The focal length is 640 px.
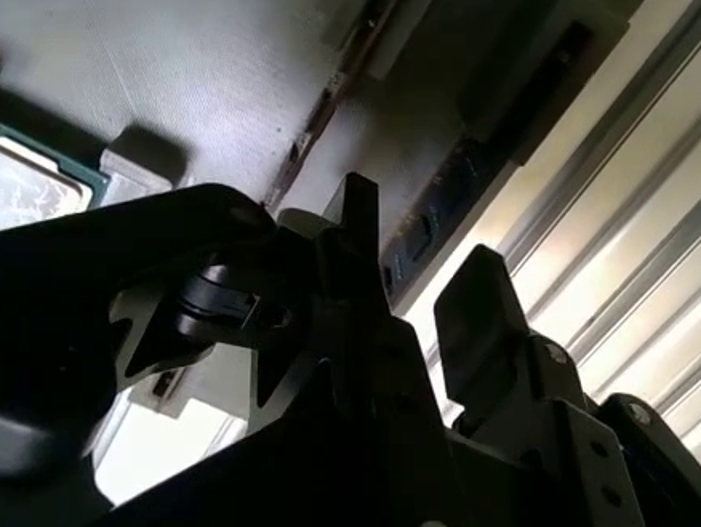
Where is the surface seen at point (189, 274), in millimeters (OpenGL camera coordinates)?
(-25, -2, -98)

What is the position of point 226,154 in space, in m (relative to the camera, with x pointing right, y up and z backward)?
(-0.031, 0.027, -0.161)

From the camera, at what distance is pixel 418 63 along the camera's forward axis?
0.148 metres

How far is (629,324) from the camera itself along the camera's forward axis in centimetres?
19.2

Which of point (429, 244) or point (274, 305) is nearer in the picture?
point (274, 305)

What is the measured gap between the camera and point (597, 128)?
160mm

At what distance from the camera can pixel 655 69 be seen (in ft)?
0.498

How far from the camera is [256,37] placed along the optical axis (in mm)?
146

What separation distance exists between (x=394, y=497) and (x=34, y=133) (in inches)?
5.38

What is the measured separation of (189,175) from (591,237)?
0.111 m

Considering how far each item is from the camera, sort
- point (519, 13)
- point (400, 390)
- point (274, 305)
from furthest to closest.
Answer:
point (519, 13), point (274, 305), point (400, 390)

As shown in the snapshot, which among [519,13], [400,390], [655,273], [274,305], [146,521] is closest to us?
[146,521]

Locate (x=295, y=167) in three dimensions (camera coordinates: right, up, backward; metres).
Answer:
(-0.014, 0.024, -0.160)

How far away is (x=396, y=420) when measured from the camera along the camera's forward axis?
77 millimetres

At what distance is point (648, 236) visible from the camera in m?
0.176

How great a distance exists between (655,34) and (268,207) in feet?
0.345

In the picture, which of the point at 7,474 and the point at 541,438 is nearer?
the point at 7,474

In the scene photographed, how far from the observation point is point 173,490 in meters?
0.068

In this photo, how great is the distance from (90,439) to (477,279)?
3.68 inches

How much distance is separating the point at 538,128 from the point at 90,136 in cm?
10.8

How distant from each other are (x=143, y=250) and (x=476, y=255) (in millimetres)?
84

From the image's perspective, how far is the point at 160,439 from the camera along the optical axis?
223 mm
